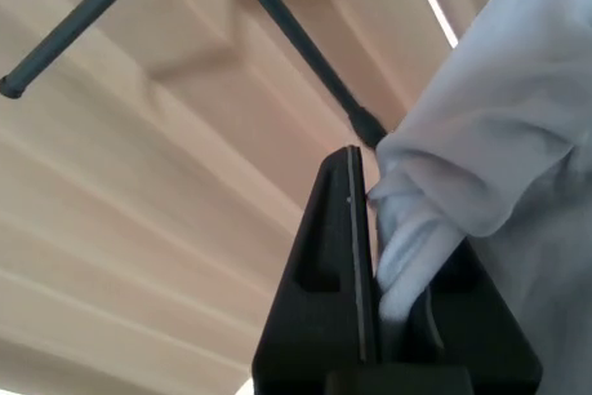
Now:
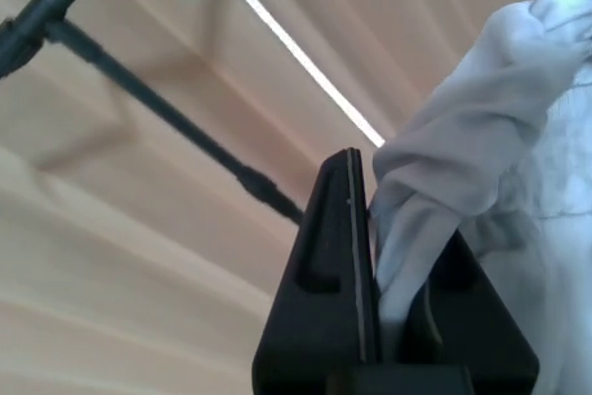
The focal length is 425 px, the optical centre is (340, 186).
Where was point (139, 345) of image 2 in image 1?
[212, 265]
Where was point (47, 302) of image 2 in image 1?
[138, 209]
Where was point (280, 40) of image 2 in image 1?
out of view
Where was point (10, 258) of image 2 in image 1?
[113, 162]
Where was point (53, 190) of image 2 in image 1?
[160, 101]
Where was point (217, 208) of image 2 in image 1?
[308, 146]
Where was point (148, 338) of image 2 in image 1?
[221, 260]
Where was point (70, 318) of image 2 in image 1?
[155, 227]
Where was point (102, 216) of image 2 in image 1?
[200, 135]
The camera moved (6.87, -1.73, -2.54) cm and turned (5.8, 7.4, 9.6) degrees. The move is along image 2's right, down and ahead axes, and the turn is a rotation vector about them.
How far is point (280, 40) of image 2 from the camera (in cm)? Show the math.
In image 1: out of view, so can't triangulate
Depth by eye ≈ 64.8 cm
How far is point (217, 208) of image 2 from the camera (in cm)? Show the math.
In image 1: (308, 146)
Lens distortion: small
Without the rotation = (308, 146) rotated by (-5.8, -7.4, -9.6) degrees = (250, 199)
Parallax in x = 250 - 217 = 33 px
Pixels from centre = 250 - 340 = -90 px
Depth = (focal length × move right - pixels from centre × move ahead) / parallax = (425 × 6.87 - (-90) × (-2.54)) / 33 = (2919.75 - 228.6) / 33 = 2691.15 / 33 = 81.5 cm
